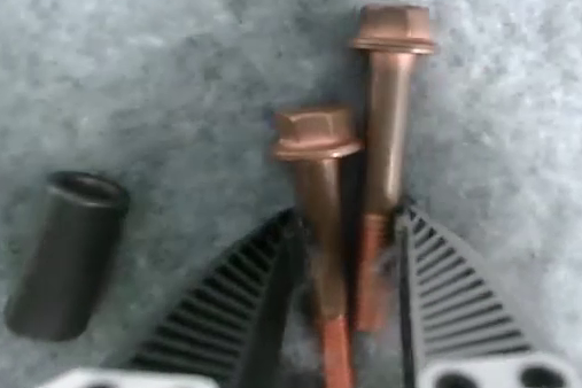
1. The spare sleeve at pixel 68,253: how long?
1.4 inches.
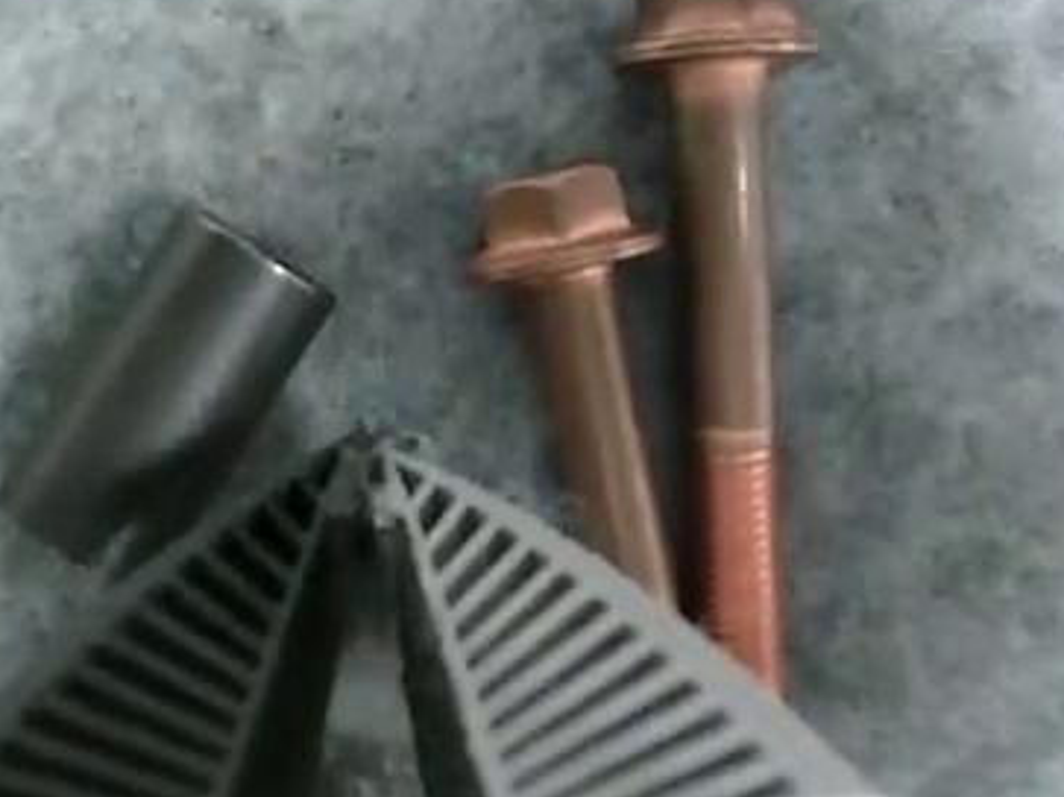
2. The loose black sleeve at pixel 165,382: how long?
1.3 inches.
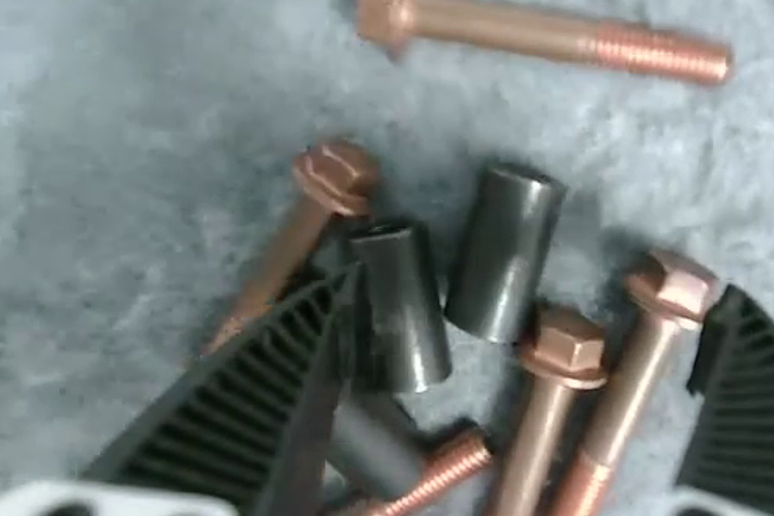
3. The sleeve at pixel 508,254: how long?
1.4 inches.
